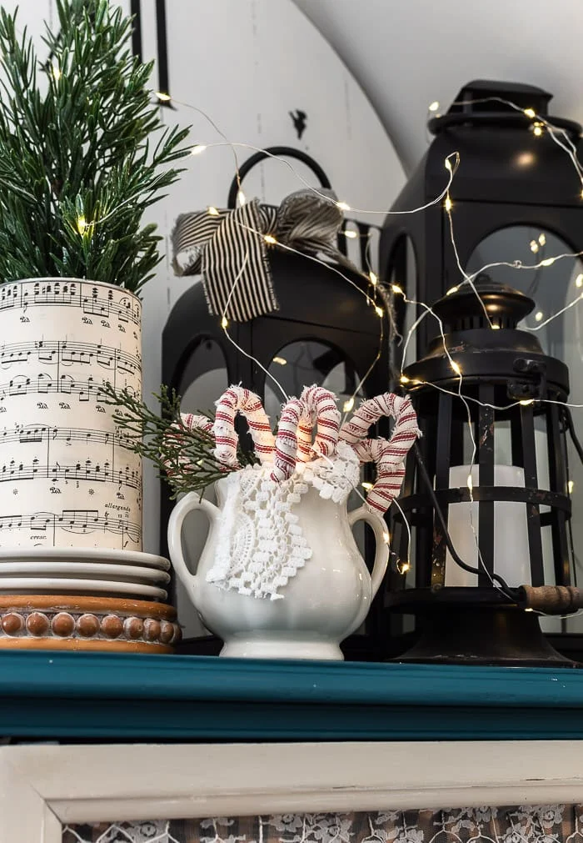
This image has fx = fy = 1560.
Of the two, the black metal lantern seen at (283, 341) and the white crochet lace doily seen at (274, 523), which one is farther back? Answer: black metal lantern
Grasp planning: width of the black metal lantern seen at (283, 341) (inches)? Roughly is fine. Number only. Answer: 6
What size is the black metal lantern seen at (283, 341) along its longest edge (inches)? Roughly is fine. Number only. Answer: 13
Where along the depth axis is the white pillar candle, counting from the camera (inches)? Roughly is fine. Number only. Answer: 40
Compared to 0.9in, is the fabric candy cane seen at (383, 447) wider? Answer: yep
